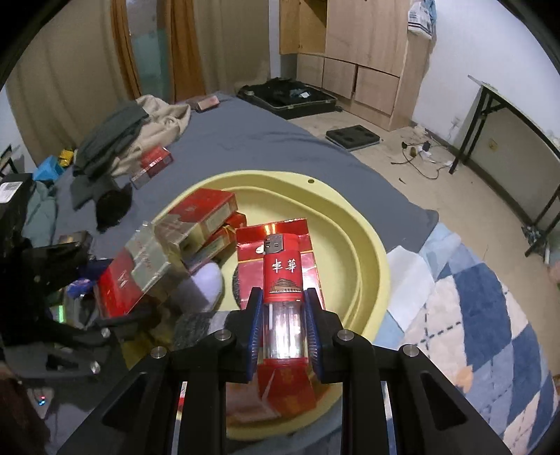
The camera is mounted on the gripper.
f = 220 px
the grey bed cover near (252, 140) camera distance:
39.4 cm
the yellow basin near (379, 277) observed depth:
18.7 cm
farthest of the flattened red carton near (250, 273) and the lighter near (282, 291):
the flattened red carton
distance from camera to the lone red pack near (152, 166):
34.5 cm
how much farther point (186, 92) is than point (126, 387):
126.2 cm
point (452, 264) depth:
21.7 cm
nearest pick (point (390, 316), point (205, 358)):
point (205, 358)
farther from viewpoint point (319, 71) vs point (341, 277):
point (319, 71)
